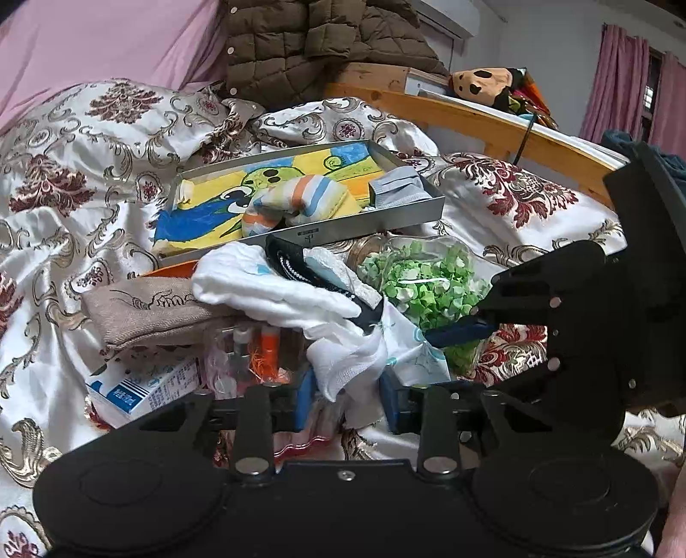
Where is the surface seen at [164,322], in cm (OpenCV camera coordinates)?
(-9.7, 1.4, 15.0)

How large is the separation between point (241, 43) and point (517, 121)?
753mm

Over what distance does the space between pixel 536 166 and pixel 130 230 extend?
660 millimetres

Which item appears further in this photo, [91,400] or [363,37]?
[363,37]

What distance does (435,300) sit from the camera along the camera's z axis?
268 mm

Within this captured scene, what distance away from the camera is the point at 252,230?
0.369m

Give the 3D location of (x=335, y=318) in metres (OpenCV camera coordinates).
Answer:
(-0.008, 0.014, 0.201)

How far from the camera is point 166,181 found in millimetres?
528

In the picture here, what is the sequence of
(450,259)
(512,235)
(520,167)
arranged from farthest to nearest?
1. (520,167)
2. (512,235)
3. (450,259)

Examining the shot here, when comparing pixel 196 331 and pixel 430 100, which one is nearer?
pixel 196 331

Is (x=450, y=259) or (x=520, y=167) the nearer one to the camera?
(x=450, y=259)

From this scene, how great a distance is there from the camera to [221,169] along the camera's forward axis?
0.499 metres

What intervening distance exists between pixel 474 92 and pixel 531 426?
79.7 cm

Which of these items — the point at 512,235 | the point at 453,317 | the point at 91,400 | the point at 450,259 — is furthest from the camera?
the point at 512,235

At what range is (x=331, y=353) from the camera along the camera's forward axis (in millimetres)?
150

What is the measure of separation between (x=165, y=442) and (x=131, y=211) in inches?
18.79

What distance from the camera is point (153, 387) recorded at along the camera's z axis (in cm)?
17.2

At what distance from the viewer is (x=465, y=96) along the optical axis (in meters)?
0.661

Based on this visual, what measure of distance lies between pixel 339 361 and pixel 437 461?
0.090 metres

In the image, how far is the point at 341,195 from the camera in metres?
0.407

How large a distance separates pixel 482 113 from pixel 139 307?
62.4 cm

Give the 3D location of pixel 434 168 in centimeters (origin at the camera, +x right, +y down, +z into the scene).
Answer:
(13.9, -20.6, 47.5)

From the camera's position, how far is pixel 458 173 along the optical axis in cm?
44.5
